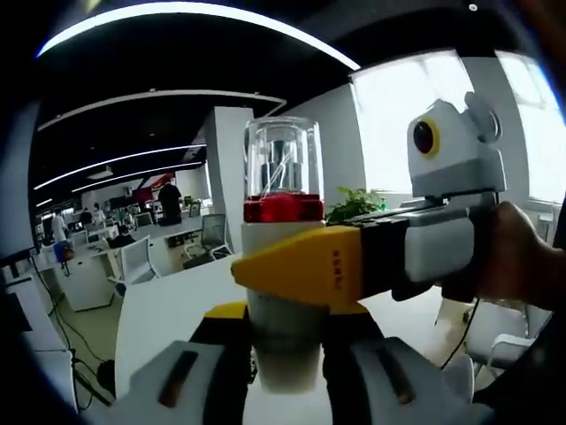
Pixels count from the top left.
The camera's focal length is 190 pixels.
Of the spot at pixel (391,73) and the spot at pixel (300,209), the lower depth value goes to the spot at pixel (300,209).
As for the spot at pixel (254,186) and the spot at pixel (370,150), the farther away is the spot at pixel (370,150).
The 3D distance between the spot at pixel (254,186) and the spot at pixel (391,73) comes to 2.81 m.
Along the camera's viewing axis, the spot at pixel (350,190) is 1.09 m out.
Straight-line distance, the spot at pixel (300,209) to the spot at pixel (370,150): 2.65 m.
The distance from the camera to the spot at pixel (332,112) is 2.54 m.
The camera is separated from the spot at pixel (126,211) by 3.50 m.
